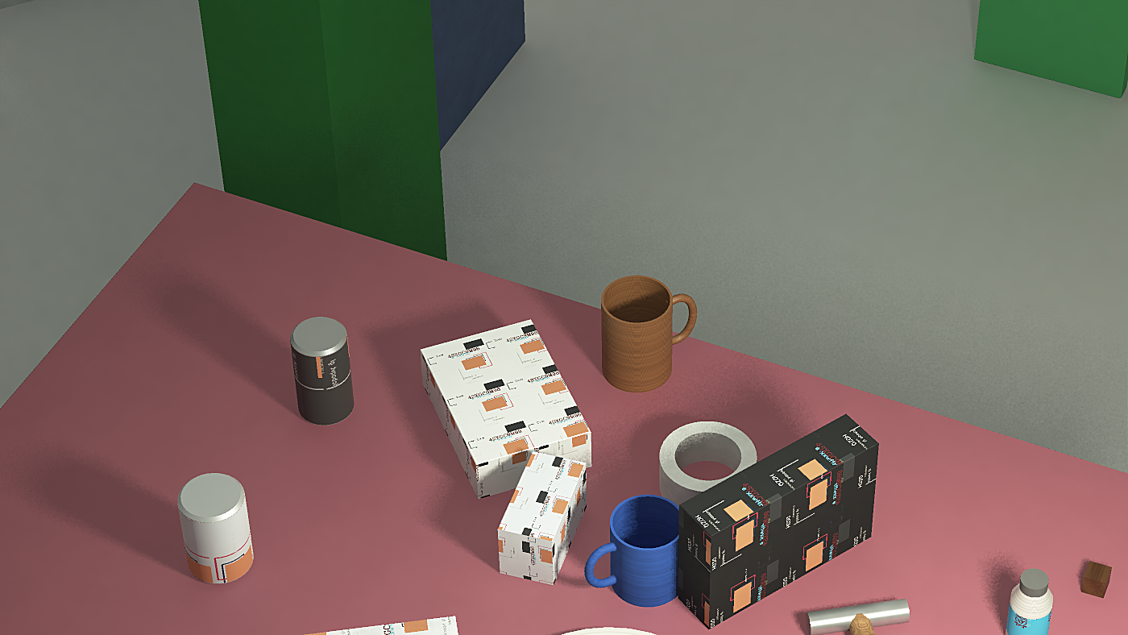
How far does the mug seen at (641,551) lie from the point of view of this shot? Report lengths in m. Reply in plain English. The camera is 3.1 m from the mug seen at (641,551).
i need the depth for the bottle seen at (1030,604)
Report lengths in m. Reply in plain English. The bottle seen at (1030,604) sits about 3.0 m away.
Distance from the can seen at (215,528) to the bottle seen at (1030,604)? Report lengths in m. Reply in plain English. Straight line: 0.9 m.
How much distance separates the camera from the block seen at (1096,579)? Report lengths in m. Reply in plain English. That's 3.1 m.
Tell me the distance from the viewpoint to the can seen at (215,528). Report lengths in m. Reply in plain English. Depth: 3.1 m.
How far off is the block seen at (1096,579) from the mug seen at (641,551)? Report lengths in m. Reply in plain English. The distance is about 0.5 m.
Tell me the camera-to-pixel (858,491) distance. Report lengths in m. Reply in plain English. It's 3.1 m away.
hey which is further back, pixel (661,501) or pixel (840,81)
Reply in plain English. Pixel (840,81) sits farther back.
